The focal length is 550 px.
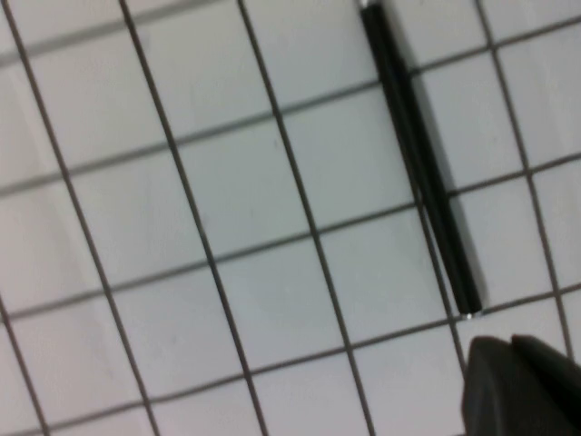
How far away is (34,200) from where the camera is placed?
24.9 cm

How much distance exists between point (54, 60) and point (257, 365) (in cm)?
16.5

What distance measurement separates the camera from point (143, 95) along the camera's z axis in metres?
0.244

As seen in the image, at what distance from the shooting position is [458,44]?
0.811ft

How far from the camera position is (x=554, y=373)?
0.099 meters

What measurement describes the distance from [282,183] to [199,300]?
6.7cm

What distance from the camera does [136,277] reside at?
0.838 ft

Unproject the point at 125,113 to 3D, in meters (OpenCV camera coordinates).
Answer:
(-0.072, -0.052, 0.243)

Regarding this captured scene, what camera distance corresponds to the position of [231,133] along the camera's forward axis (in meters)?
0.245

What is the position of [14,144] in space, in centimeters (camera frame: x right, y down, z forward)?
(-12.1, -3.8, 24.6)

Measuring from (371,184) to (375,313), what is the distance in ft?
0.204

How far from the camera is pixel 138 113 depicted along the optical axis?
9.60 inches

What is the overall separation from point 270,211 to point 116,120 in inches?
3.08

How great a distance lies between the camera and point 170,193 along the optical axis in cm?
24.9
